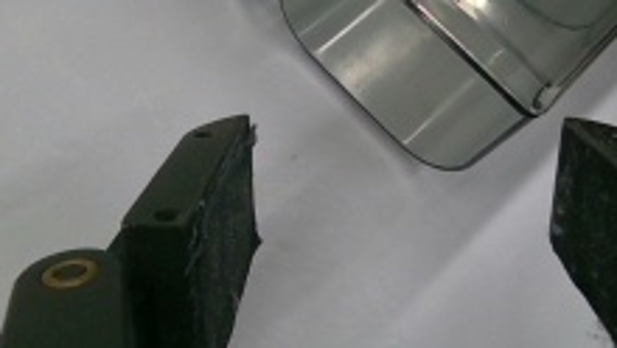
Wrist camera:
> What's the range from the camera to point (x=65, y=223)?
5.2 inches
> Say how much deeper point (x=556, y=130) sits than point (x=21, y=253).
1.1 inches
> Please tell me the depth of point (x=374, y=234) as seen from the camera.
5.5 inches
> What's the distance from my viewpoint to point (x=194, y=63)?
5.8 inches
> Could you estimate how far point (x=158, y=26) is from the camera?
5.8 inches
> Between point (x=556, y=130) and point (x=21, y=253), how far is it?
5.1 inches
